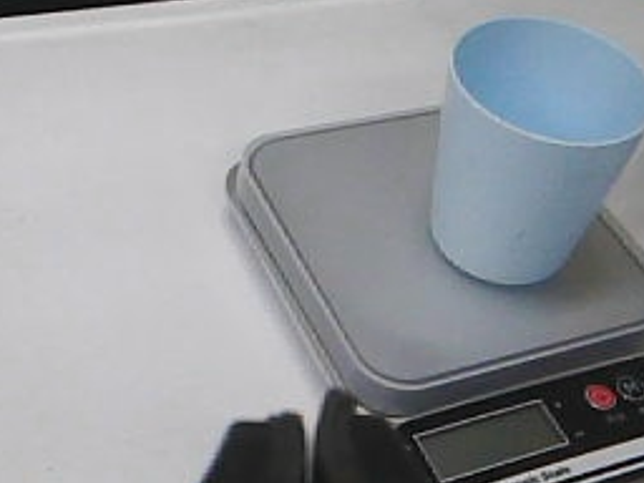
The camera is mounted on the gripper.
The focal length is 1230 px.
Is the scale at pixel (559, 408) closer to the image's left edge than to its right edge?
no
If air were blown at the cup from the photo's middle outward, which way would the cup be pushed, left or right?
right
